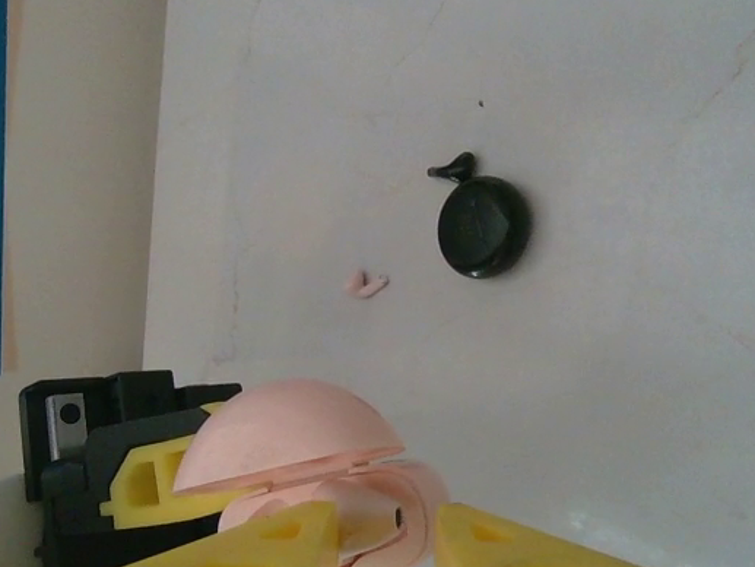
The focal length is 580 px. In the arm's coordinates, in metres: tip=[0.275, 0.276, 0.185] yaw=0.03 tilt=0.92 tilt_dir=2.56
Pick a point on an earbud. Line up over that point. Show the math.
Earbud: at (396, 518)
Where the gripper would land: (727, 417)
Gap right in the picture ~ -0.006 m
Gap up in the picture ~ -0.002 m
Picture right, in the arm's axes = (cos(yaw), sin(yaw)) = (cos(0.03), sin(0.03)) = (1.000, 0.030)
Picture up, in the arm's axes = (-sin(yaw), cos(yaw)) = (-0.030, 1.000)
Move = gap right * picture right + gap up * picture up = -0.006 * (1.000, 0.030) + (-0.002) * (-0.030, 1.000) = (-0.006, -0.002) m
Goal = tip + move = (0.275, 0.276) + (-0.006, -0.002) = (0.269, 0.274) m
Distance to move = sqrt((-0.006)**2 + (-0.002)**2) = 0.006 m
Already lined up (within 0.02 m)? 0.006 < 0.02, so yes
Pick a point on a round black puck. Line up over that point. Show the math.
Round black puck: at (484, 225)
Where the gripper would land: (727, 417)
Gap right in the picture ~ -0.097 m
Gap up in the picture ~ 0.080 m
Picture right, in the arm's axes = (cos(yaw), sin(yaw)) = (cos(0.03), sin(0.03)) = (1.000, 0.030)
Picture up, in the arm's axes = (-sin(yaw), cos(yaw)) = (-0.030, 1.000)
Move = gap right * picture right + gap up * picture up = -0.097 * (1.000, 0.030) + 0.080 * (-0.030, 1.000) = (-0.099, 0.077) m
Goal = tip + move = (0.275, 0.276) + (-0.099, 0.077) = (0.176, 0.353) m
Distance to move = sqrt((-0.099)**2 + 0.077**2) = 0.125 m
Already lined up (within 0.02 m)? 0.125 >= 0.02, so no
